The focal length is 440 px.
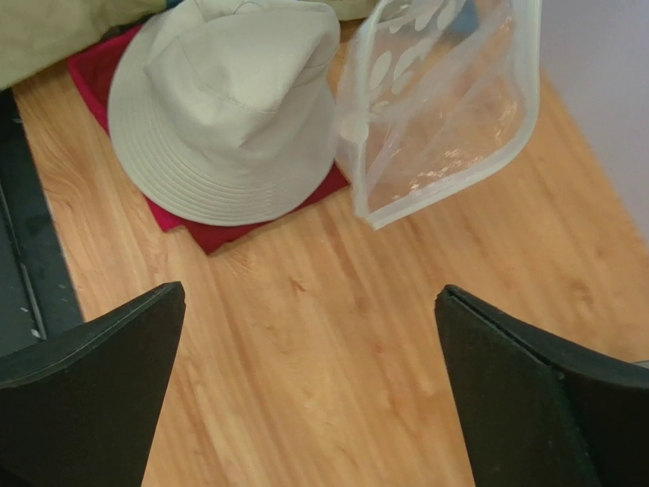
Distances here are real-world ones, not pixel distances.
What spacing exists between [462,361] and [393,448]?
14.38 inches

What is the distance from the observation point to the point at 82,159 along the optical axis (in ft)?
1.431

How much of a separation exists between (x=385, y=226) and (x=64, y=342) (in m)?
0.442

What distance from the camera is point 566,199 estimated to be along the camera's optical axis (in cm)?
60.8

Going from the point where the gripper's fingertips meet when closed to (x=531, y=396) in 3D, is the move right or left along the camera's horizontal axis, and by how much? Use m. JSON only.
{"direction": "right", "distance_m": 0.046}

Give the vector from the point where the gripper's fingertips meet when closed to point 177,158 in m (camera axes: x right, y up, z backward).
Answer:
(-0.132, 0.096, -0.254)

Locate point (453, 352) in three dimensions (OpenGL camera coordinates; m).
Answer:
(0.039, -0.033, -0.133)

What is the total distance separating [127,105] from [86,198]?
102mm

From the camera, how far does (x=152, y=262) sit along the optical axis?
1.404ft

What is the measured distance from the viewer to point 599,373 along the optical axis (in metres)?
0.074

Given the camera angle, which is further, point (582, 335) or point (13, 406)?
point (582, 335)

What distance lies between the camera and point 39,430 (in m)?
0.071

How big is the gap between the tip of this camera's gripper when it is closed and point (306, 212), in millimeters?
346

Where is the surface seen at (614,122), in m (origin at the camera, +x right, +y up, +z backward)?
(0.405, 0.170, -0.618)

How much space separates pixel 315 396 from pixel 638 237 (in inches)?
20.35

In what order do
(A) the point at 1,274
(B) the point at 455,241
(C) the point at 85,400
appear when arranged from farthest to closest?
1. (B) the point at 455,241
2. (A) the point at 1,274
3. (C) the point at 85,400

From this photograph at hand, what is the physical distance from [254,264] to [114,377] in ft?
1.186

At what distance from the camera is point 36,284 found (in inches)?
15.60

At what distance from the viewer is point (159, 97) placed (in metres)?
0.378

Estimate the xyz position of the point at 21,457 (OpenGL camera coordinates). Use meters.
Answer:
(-0.048, -0.034, -0.067)

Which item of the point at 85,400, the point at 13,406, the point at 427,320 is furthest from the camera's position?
the point at 427,320

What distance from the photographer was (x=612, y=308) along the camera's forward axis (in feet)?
1.894

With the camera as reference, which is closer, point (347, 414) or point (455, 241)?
point (347, 414)

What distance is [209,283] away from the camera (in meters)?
0.439

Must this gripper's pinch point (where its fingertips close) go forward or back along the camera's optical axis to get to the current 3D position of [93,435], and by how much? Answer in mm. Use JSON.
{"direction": "back", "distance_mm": 61}

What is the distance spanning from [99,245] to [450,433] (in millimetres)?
409

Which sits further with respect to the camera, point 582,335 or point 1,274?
point 582,335
